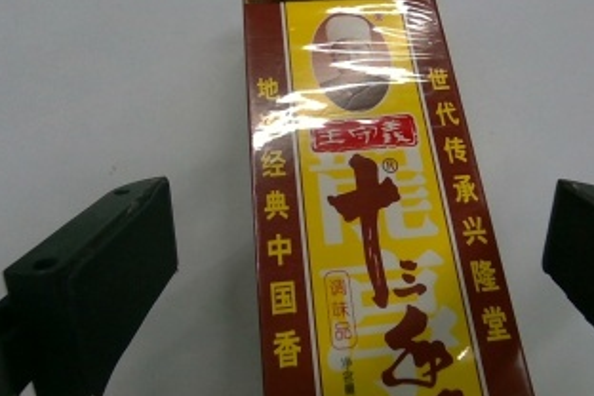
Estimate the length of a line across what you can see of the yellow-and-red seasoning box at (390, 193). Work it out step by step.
Physical span ≈ 5.7 cm
Opposite edges: (253, 201), (482, 189)
Span in the image = √((482 - 253)² + (201 - 189)²) = 229 px
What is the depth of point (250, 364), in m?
0.11
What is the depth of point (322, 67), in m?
0.12
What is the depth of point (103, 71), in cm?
13.9
